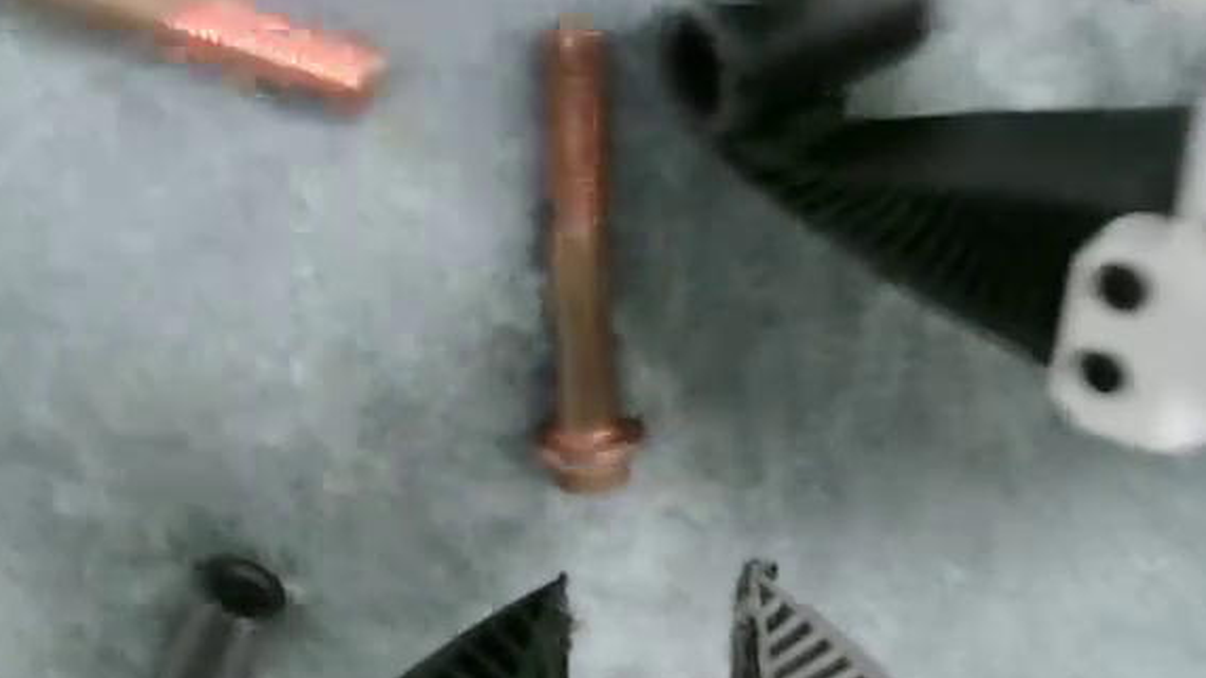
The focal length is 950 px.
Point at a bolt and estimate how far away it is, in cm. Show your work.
Pixel: (575, 239)
Edges: (587, 491), (600, 33)
Size in the image = √((600 − 587)² + (491 − 33)²) = 458 px
Physical size ≈ 7.7 cm
Depth = focal length × physical size / size in the image = 950 × 7.7 / 458 = 16.0 cm
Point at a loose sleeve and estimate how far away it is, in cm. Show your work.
Pixel: (216, 638)
Edges: (177, 632), (252, 671)
Size in the image = √((252 − 177)² + (671 − 632)²) = 85 px
Physical size ≈ 1.7 cm
Depth = focal length × physical size / size in the image = 950 × 1.7 / 85 = 19.0 cm
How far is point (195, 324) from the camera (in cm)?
16.4
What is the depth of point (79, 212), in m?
0.154
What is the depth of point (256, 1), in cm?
14.0
